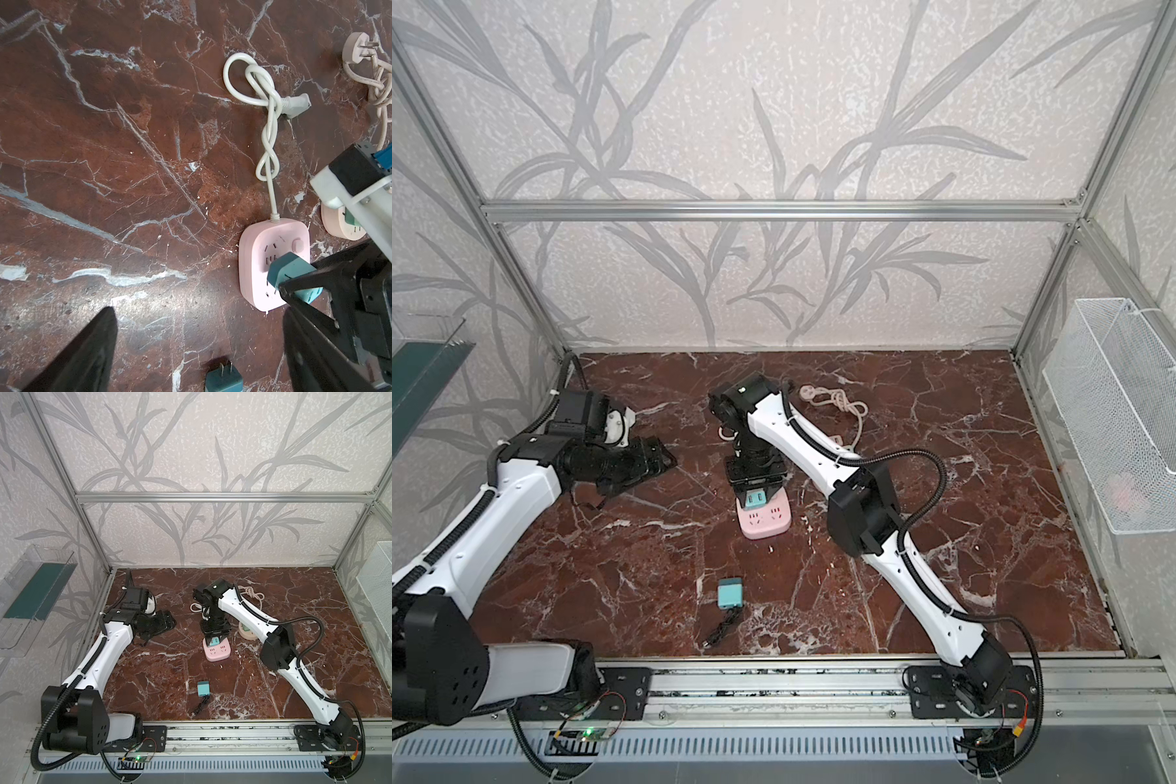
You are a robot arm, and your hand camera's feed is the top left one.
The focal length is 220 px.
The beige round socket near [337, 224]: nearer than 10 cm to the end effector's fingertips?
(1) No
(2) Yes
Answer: (1) No
